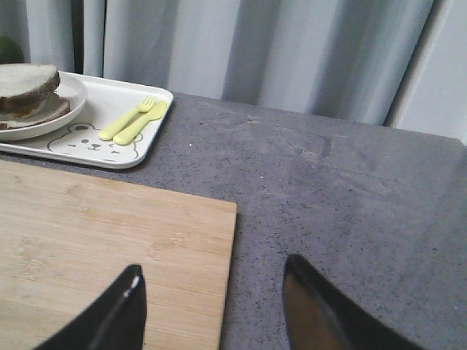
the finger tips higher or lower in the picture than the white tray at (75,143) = Lower.
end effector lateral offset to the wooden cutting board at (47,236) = 150 mm left.
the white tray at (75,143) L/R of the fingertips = Left.
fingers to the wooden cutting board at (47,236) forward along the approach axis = 214 mm.
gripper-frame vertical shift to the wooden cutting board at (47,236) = 99 mm down.
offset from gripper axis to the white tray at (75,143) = 183 mm left / 63 mm down.
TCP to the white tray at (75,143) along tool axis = 401 mm.
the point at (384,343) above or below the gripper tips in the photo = Below.
